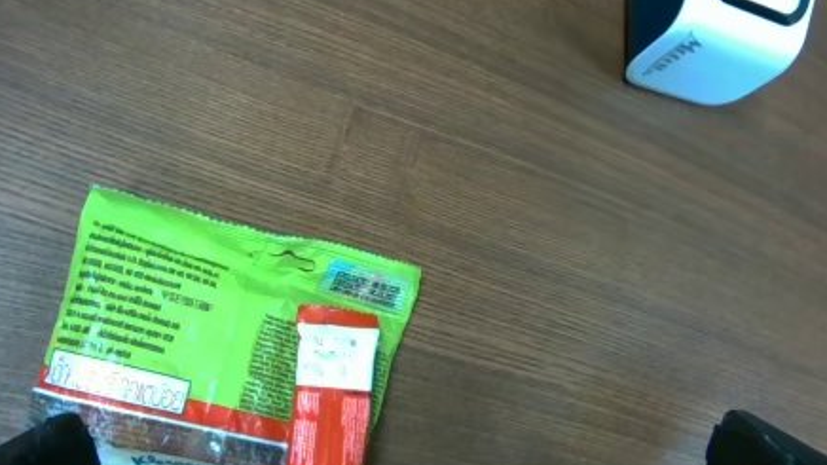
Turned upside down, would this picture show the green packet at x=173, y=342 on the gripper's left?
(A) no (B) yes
A
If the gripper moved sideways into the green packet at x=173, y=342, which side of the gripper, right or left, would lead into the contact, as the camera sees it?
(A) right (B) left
B
